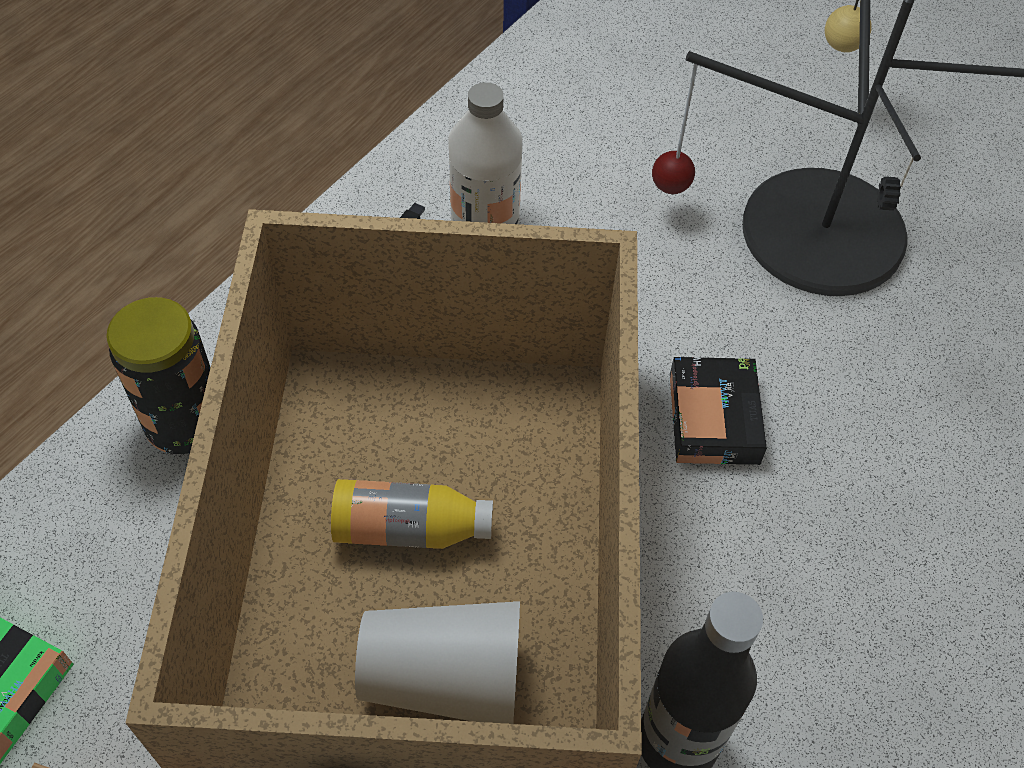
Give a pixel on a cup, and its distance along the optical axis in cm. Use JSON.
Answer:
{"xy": [441, 660], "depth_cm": 79.3}

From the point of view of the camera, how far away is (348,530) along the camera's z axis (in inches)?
35.17

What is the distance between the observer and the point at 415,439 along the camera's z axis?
0.982 meters

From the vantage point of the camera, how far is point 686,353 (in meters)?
1.042

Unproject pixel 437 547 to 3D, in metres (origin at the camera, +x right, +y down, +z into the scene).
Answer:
(-0.058, 0.127, 0.904)

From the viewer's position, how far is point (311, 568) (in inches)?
35.99

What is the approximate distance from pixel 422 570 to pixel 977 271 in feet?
1.969

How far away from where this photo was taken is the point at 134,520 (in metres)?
0.937

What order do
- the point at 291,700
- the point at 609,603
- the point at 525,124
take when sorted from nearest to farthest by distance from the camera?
1. the point at 609,603
2. the point at 291,700
3. the point at 525,124

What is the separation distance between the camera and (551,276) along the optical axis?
926 millimetres

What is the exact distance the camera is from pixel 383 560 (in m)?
0.919

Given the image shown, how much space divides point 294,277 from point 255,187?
107.6 cm

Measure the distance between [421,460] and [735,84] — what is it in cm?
56.2

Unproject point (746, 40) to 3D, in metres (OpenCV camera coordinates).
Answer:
(0.257, -0.377, 1.278)

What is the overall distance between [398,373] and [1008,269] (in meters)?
0.585

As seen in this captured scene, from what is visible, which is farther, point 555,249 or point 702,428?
point 702,428

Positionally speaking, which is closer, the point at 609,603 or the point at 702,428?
the point at 609,603

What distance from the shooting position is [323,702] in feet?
2.806
